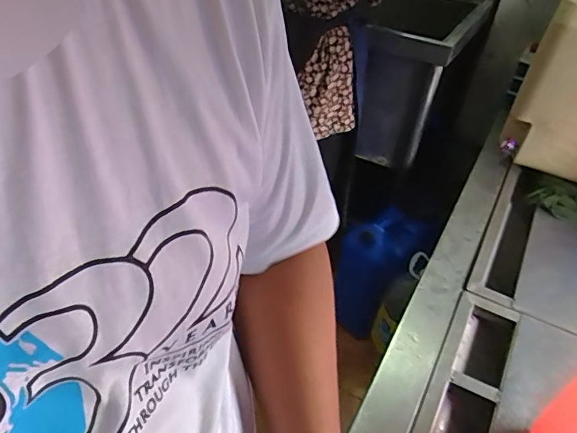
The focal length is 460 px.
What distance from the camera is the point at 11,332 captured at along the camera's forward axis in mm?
184

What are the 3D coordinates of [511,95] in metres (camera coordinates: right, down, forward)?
(0.651, -0.349, 1.398)

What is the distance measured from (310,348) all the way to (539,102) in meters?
0.996

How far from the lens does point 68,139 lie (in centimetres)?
17.5

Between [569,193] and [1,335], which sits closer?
[1,335]

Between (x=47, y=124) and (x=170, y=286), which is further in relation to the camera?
(x=170, y=286)

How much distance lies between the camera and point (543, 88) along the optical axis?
3.523 ft

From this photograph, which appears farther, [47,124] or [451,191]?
[451,191]

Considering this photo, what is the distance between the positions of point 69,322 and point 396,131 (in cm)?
130.8

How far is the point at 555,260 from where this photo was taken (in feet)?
3.345

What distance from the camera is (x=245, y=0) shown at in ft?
0.755

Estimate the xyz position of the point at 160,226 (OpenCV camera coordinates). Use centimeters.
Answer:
(-5.9, 0.5, 21.1)

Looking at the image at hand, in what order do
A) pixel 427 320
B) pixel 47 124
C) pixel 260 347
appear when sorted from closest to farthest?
1. pixel 47 124
2. pixel 260 347
3. pixel 427 320

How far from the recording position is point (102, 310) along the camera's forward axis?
199 millimetres

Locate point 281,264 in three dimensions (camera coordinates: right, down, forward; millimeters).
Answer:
(-6, 40, 371)

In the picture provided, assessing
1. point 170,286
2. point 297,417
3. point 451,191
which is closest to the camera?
point 170,286

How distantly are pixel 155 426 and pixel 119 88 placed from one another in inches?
7.01

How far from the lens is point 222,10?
220 millimetres

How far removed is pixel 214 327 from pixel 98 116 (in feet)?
0.425

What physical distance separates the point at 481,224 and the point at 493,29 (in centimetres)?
86.5

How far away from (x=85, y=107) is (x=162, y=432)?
177mm

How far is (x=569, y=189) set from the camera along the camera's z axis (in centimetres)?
111.8

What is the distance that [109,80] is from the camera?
0.185 meters
